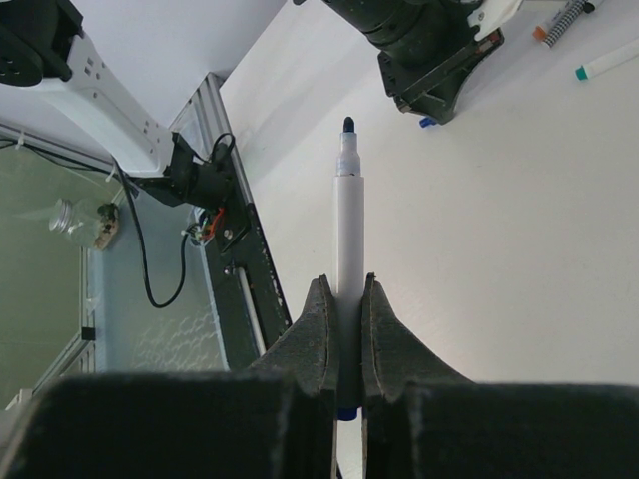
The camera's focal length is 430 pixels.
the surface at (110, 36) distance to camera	76.8cm.
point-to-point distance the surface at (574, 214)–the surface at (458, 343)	14.3cm.
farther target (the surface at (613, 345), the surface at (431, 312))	The surface at (431, 312).
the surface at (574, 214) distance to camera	32.3cm.
